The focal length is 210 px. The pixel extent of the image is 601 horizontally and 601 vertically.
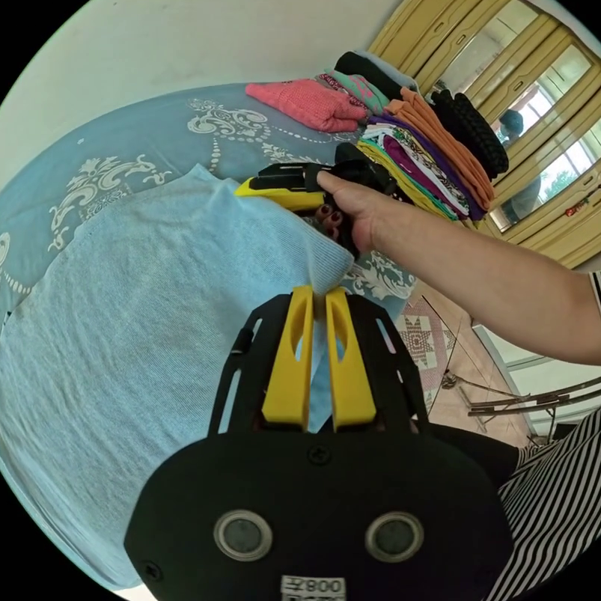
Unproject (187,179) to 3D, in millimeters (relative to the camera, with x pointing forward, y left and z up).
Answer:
(433, 290, 297)

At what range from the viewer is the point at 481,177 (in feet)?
1.71

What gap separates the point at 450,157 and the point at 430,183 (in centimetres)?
13.0

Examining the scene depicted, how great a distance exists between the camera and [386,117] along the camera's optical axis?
0.54 metres

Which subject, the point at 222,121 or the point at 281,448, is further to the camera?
the point at 222,121

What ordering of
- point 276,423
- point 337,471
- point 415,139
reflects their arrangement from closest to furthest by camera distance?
1. point 337,471
2. point 276,423
3. point 415,139

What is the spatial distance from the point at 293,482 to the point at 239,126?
0.86 m

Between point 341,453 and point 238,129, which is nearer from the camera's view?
point 341,453

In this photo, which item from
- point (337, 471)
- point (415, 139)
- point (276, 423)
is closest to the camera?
point (337, 471)

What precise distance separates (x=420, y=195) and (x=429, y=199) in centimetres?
3.4

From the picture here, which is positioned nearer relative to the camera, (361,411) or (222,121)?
(361,411)

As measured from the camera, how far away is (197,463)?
0.05 meters

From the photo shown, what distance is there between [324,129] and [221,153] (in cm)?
44.9

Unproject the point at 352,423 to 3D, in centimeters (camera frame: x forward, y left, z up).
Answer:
(6.2, -1.6, -4.1)

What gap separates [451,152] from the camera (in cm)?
50.3

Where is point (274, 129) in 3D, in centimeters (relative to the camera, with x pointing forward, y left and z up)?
(61.4, 11.1, 61.9)

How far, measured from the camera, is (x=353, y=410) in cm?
6.4

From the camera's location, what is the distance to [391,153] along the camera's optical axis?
603mm

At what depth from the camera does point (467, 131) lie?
0.54 m

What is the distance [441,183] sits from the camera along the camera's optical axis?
22.64 inches

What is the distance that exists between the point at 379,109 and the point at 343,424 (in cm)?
119.4

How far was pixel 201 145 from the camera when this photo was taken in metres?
0.49
